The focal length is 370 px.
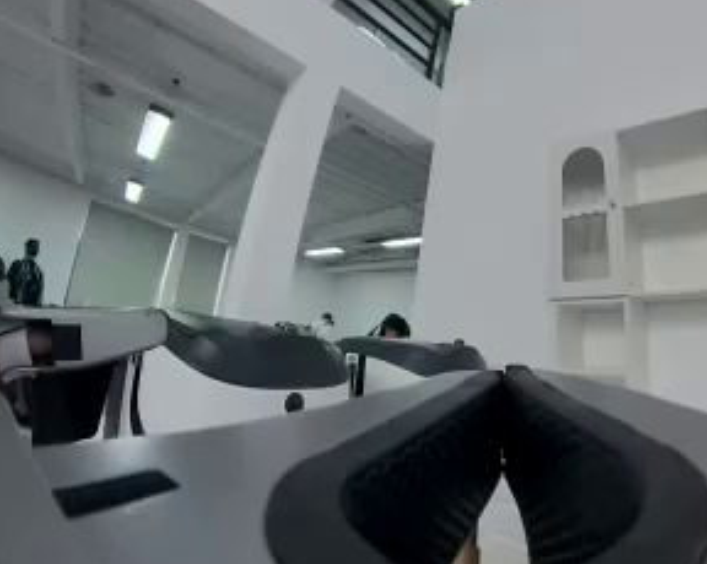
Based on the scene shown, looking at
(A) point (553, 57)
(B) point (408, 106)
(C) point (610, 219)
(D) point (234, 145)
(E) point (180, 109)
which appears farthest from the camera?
(D) point (234, 145)

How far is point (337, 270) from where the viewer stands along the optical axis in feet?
24.199

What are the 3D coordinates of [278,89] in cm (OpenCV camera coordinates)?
(-59.5, -129.0, 249.2)

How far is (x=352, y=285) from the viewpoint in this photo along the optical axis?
6956mm

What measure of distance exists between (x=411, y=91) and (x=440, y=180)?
0.633m

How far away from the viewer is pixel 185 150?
13.180ft

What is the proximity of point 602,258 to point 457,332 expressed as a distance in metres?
0.916

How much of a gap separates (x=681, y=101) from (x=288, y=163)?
5.968ft

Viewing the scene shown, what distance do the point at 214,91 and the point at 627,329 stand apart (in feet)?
9.976

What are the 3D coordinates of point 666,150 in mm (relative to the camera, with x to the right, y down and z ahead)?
(1181, -470, 1017)

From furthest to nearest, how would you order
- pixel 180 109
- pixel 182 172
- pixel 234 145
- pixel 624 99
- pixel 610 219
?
pixel 182 172 → pixel 234 145 → pixel 180 109 → pixel 624 99 → pixel 610 219

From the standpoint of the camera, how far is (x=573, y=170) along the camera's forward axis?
115.8 centimetres

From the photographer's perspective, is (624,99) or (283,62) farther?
(283,62)

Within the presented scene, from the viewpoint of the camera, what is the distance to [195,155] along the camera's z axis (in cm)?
407.5

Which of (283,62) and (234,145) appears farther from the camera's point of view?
(234,145)

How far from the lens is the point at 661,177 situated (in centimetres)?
104.7

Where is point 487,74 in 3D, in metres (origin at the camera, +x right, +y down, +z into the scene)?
(0.773, -1.301, 1.991)

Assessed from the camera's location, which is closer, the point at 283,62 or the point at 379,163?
the point at 283,62

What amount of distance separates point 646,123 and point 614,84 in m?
0.525

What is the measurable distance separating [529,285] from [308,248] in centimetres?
550.9

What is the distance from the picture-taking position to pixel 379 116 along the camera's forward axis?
2.143 meters

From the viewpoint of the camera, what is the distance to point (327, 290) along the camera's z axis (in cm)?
769.8

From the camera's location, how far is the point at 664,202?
34.85 inches
